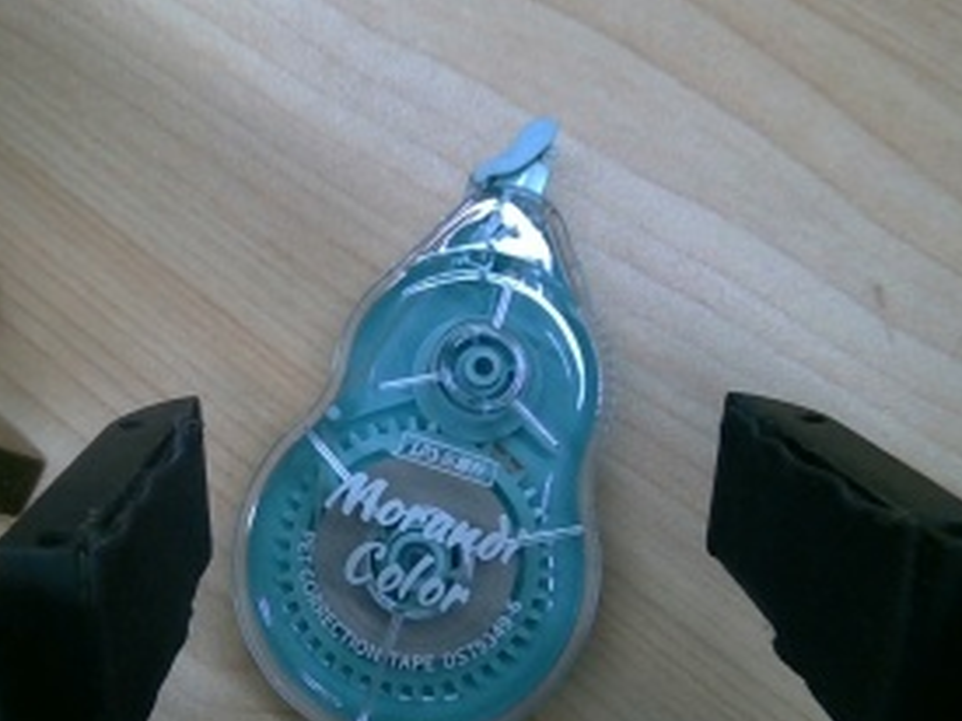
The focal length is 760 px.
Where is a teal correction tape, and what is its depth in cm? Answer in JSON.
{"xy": [418, 551], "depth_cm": 10.8}
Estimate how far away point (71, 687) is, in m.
0.065
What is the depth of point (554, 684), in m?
0.108
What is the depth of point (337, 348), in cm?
12.3
